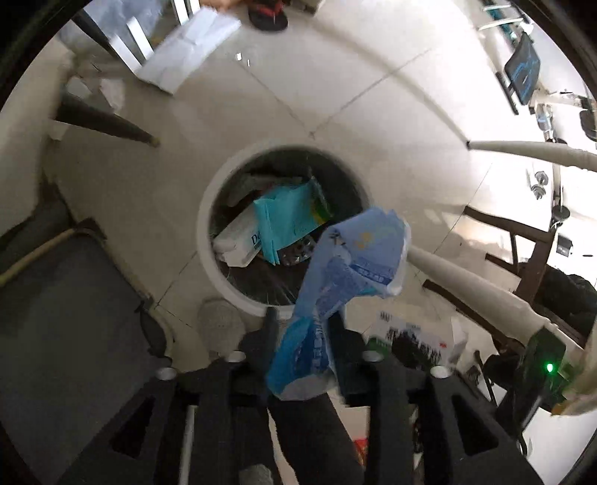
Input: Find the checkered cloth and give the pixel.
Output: The camera can't see the checkered cloth from here.
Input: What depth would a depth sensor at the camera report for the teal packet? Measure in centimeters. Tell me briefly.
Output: It's about 32.0 cm away.
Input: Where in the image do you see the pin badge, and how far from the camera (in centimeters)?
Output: I can't see the pin badge here.
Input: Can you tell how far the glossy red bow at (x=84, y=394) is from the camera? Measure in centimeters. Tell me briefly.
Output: I can't answer that: there isn't a glossy red bow in the photo.
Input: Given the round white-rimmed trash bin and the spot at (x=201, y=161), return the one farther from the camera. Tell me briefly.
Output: The spot at (x=201, y=161) is the more distant one.
